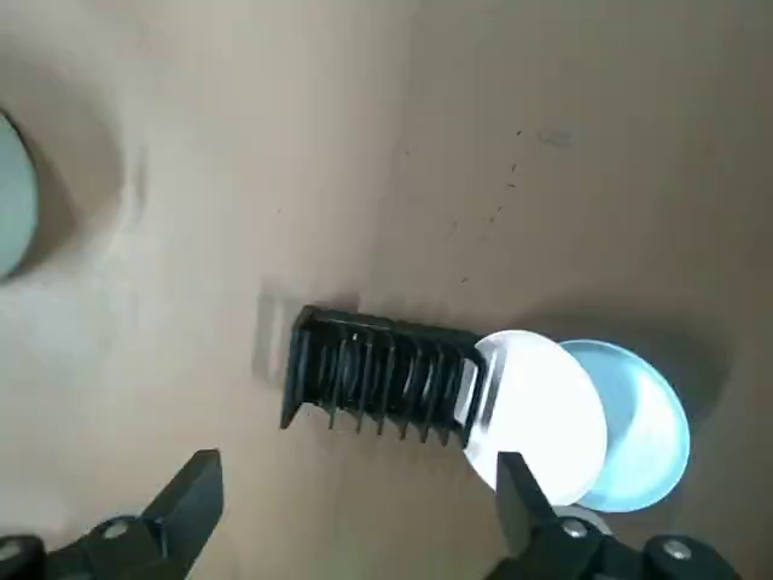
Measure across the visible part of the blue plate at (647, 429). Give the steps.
True span ≈ 16.5 cm
Edge pixels: (621, 347), (638, 509)
Apparent span = √((638 - 621)² + (509 - 347)²) = 163 px
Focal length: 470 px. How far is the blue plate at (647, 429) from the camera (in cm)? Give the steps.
Depth = focal length × true span / apparent span = 470 × 16.5 / 163 = 47.6 cm
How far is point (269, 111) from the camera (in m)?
0.50
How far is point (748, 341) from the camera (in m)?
0.55
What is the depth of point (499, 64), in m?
0.49
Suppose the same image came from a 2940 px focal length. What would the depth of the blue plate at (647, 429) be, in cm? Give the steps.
Depth = focal length × true span / apparent span = 2940 × 16.5 / 163 = 297.6 cm
